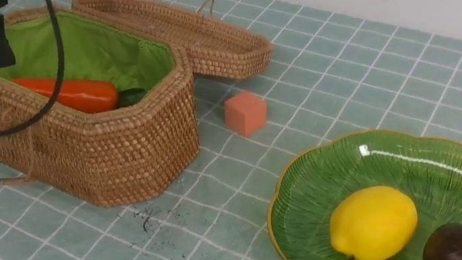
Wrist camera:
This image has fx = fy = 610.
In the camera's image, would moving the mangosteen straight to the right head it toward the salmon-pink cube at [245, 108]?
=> no
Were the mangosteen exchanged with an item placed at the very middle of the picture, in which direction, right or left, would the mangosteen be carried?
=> left
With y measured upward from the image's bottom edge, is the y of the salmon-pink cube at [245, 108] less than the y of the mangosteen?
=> no
